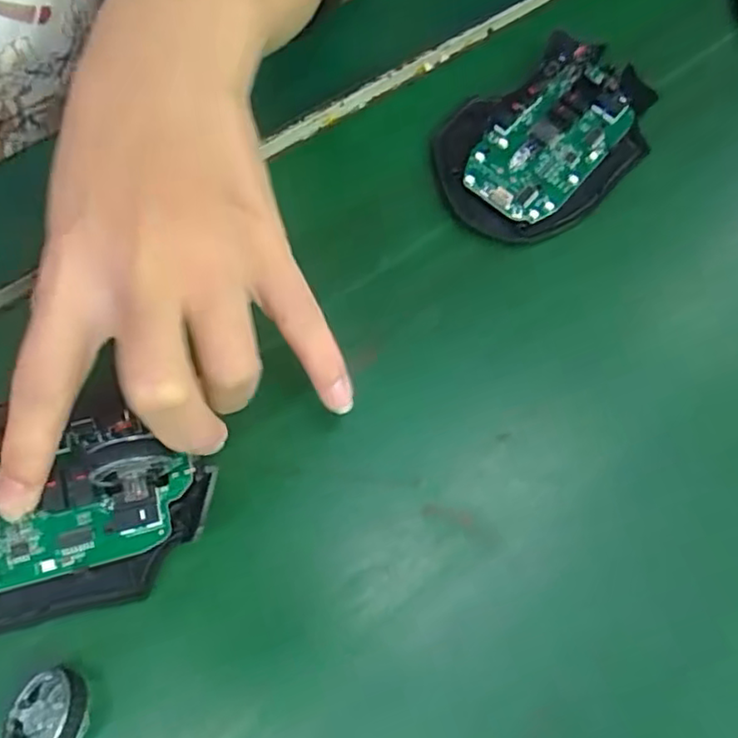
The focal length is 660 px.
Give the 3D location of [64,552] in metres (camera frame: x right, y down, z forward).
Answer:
(-0.096, 0.058, 0.208)

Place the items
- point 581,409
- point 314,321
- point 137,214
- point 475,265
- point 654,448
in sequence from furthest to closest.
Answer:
point 475,265 → point 581,409 → point 654,448 → point 314,321 → point 137,214

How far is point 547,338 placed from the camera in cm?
79.7

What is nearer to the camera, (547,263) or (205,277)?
(205,277)

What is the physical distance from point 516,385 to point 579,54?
551 millimetres

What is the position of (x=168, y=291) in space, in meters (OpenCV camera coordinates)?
(-0.057, -0.022, 0.188)

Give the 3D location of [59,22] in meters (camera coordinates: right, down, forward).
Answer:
(-0.113, -0.127, 0.242)

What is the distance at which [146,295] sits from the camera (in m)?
0.185

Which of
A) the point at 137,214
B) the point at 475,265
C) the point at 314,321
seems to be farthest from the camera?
the point at 475,265

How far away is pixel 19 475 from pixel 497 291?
72.0cm

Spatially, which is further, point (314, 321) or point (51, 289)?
point (314, 321)

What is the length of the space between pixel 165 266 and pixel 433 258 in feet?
2.455

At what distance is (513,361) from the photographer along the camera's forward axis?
834 mm

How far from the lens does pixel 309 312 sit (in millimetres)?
215

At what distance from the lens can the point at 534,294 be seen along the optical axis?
0.810m

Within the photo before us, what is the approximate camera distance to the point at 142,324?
183 mm

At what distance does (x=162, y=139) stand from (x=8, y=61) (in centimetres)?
8.8

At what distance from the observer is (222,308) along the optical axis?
7.67 inches

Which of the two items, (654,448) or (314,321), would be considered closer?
(314,321)

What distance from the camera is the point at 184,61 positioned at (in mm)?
197

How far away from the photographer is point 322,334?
0.712 ft

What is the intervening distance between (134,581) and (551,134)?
0.824ft

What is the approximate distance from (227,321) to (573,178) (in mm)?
177
